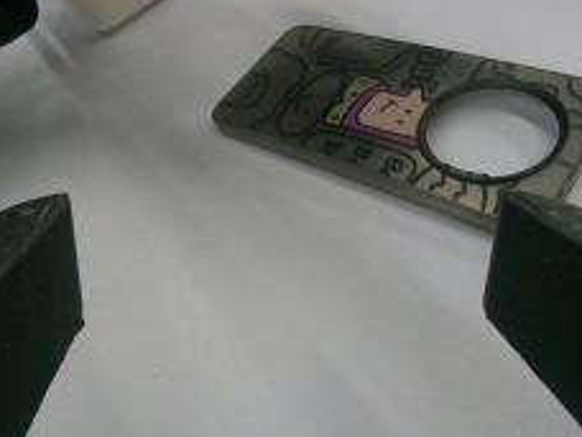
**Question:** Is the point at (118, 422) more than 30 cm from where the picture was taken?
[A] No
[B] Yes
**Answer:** A

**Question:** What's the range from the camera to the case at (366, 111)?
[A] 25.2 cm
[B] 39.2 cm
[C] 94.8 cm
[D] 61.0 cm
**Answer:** A

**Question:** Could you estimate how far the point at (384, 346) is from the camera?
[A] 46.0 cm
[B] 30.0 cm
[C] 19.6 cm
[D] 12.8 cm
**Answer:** C

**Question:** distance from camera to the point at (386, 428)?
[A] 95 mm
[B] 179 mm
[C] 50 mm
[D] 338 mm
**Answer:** B

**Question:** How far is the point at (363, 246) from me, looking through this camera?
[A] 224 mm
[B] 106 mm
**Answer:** A

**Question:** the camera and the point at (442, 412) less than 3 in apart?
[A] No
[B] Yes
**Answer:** A

